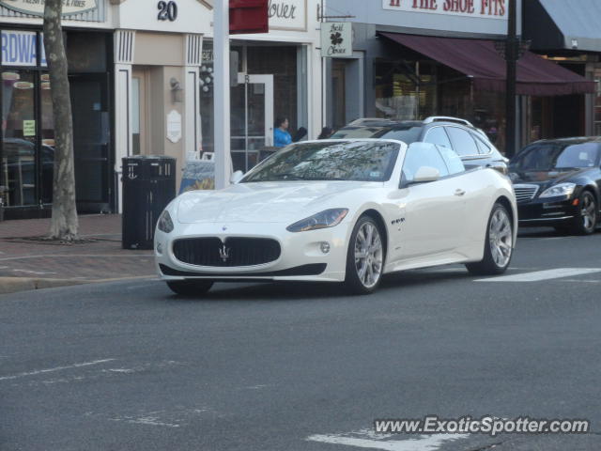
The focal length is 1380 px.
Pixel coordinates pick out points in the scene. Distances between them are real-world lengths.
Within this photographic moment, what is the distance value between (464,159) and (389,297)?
4.26m

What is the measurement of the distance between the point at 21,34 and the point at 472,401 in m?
16.4

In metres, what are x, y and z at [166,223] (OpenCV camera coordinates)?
(-1.13, -0.02, 11.68)

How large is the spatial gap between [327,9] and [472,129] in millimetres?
12465

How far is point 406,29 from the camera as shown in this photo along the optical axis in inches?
1183

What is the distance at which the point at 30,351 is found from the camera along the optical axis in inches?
346

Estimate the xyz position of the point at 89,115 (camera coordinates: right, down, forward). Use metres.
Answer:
(-3.63, -1.90, 23.78)

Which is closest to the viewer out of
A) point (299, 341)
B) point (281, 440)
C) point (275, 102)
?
point (281, 440)

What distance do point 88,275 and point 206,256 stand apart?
2873 mm

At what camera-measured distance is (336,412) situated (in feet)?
22.0

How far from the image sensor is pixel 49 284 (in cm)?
1322

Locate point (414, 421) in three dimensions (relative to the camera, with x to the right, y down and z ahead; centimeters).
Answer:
(53, 92, 645)

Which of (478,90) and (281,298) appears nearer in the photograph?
(281,298)

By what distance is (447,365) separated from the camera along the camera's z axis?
797cm

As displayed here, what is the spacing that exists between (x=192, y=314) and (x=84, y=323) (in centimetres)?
86

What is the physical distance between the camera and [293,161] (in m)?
12.8

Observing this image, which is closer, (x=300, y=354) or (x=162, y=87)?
(x=300, y=354)

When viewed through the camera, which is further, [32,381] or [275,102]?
[275,102]

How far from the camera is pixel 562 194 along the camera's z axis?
1984 cm

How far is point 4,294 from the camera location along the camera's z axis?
12805 millimetres

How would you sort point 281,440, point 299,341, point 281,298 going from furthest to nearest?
point 281,298, point 299,341, point 281,440

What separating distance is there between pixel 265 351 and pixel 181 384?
120cm

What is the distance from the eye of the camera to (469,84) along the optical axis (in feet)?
103
